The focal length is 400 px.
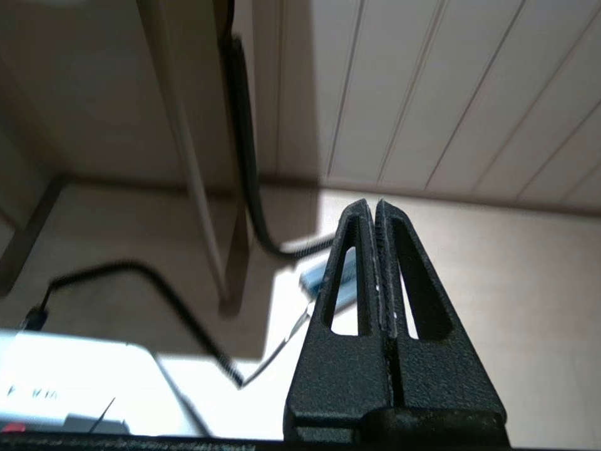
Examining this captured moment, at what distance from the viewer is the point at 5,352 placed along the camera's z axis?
1.829 feet

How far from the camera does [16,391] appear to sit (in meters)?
0.538

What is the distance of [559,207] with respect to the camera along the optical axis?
1050 mm

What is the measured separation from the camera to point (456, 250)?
0.953 m

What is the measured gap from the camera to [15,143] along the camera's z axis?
91.6 cm

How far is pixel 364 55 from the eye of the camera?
703 mm

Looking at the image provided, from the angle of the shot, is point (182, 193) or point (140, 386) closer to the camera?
point (140, 386)

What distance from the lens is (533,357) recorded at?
2.704ft

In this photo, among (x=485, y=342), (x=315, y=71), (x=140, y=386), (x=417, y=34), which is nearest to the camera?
(x=140, y=386)

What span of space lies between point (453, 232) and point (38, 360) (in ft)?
2.813

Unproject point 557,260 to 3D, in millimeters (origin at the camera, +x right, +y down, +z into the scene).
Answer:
(650, 88, 945)

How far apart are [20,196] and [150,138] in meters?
0.317

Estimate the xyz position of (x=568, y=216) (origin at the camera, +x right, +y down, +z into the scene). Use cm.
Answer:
(71.6, -2.5, 99.8)

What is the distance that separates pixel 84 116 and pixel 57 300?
38.5cm

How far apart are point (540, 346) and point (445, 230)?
0.338 metres

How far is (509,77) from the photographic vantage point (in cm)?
70.8

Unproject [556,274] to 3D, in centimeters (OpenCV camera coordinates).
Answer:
(63.5, 12.0, 92.6)

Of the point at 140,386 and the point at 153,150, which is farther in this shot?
the point at 153,150

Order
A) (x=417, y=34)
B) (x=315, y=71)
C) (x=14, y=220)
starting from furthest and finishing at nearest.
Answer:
(x=14, y=220)
(x=315, y=71)
(x=417, y=34)

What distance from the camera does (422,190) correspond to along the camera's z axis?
1.039m

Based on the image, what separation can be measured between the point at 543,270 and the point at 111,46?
1062 mm

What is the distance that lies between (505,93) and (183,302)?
78.4 centimetres

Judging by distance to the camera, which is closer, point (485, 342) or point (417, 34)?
point (417, 34)
